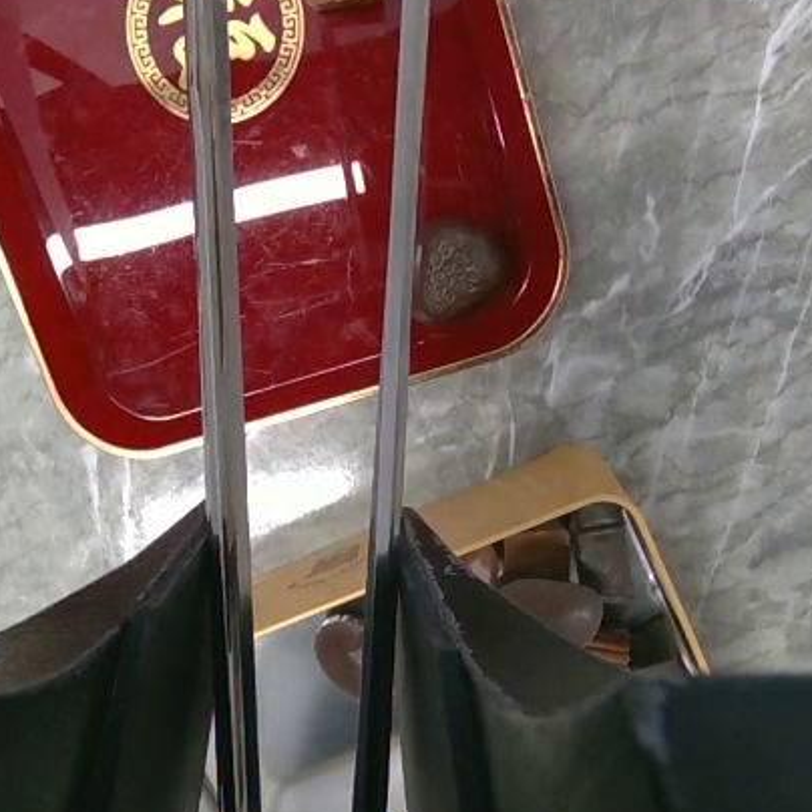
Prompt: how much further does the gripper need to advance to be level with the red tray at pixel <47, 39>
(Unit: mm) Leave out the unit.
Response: 167

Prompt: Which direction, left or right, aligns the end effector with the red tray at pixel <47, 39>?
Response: left

